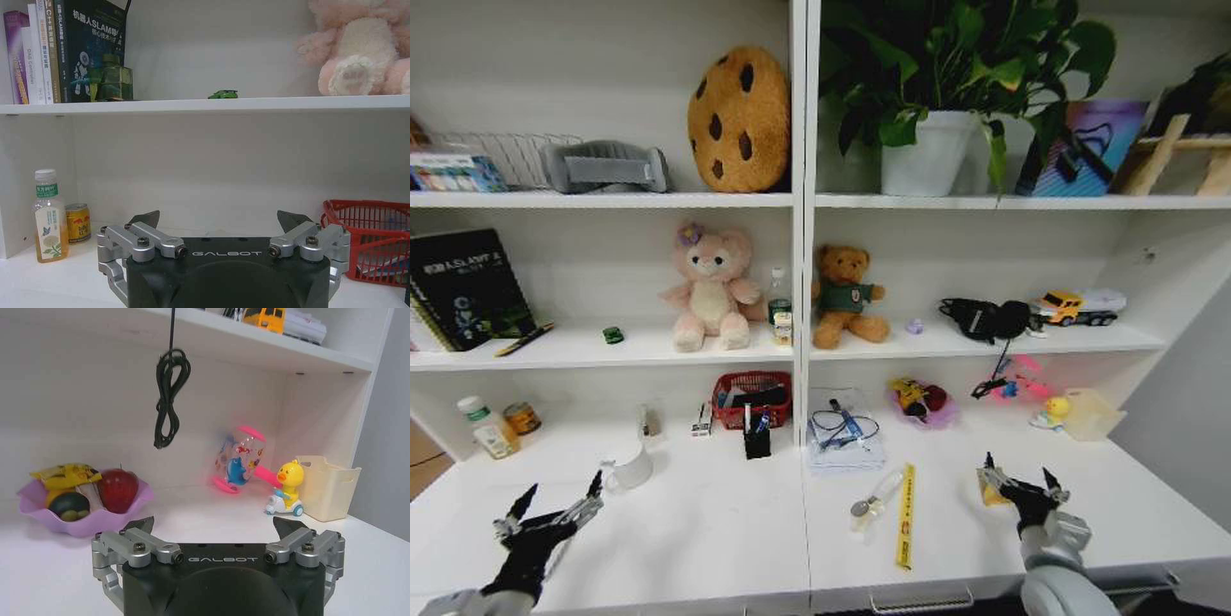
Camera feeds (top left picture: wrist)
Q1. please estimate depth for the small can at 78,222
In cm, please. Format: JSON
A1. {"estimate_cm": 63.1}

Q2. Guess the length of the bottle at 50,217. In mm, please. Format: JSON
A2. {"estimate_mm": 206}

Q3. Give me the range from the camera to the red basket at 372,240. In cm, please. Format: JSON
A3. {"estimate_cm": 44.9}

